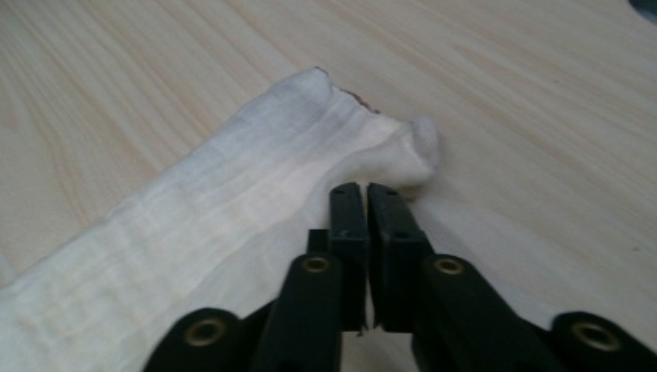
Q1. Do you think the point at column 606, row 104 or the point at column 30, row 22 is closer to the camera?
A1. point at column 606, row 104

Q2. Do you think the point at column 130, row 276 or the point at column 501, row 87 is closer to the camera?
A2. point at column 130, row 276

Q3. Do you think the point at column 240, row 223 or the point at column 419, row 251 is closer to the camera?
A3. point at column 419, row 251

Q4. Give me the direct distance from the point at column 130, row 276 to the point at column 606, row 104. (Unit: mm) Digits only.
A4. 188

Q5. Let me know the depth of the point at column 121, row 344. (Unit: mm) Digits only.
A5. 86

Q6. Find the distance between the point at column 121, row 344 and the point at column 240, row 223. (Unit: mm) Digits only.
A6. 43

